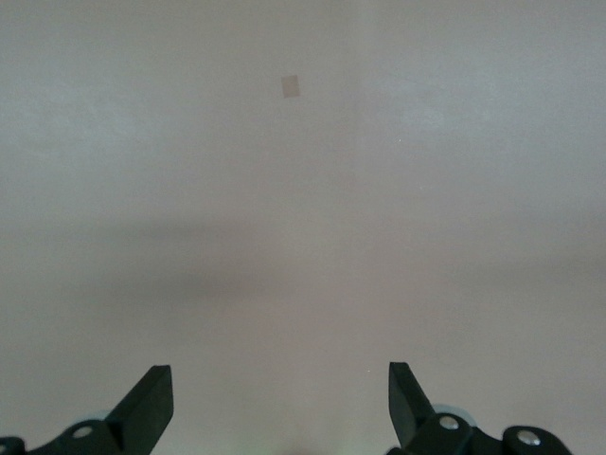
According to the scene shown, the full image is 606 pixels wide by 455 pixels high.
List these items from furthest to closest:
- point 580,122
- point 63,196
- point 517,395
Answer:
point 517,395 → point 63,196 → point 580,122

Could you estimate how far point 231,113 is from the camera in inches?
20.97

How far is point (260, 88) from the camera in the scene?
52.4cm

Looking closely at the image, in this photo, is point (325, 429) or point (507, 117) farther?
point (325, 429)

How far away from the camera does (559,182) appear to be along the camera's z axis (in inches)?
21.50

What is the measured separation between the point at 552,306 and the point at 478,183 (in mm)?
245

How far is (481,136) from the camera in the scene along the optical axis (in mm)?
533

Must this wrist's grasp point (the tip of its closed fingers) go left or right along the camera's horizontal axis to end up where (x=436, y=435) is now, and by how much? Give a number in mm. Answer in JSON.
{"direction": "right", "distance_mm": 47}

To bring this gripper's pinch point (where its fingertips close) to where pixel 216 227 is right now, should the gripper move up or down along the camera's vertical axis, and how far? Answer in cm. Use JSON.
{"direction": "up", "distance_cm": 6.8}

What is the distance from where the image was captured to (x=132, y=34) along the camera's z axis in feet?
1.674

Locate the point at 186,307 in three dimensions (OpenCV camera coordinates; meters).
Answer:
(-0.198, 0.126, 0.606)

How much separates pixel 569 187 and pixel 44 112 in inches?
31.10

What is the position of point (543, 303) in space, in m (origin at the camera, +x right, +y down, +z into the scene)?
(0.387, 0.117, 0.592)

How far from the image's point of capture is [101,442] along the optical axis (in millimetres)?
104

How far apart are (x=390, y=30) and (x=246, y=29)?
19.9 cm

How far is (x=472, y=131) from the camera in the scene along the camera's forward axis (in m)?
0.532

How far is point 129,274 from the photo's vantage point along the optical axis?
594 millimetres

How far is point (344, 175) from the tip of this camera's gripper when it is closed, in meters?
0.418

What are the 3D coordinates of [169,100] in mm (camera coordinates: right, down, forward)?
(-197, -190, 530)

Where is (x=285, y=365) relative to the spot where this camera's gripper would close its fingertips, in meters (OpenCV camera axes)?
(-0.025, 0.167, 0.463)

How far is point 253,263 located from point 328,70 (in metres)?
0.308

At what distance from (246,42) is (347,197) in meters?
0.262

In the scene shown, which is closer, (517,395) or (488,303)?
(488,303)

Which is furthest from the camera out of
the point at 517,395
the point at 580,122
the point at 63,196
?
the point at 517,395

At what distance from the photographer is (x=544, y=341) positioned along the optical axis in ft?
1.992

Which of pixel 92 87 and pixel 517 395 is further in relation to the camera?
pixel 517 395

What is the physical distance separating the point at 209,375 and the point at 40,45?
0.568 m
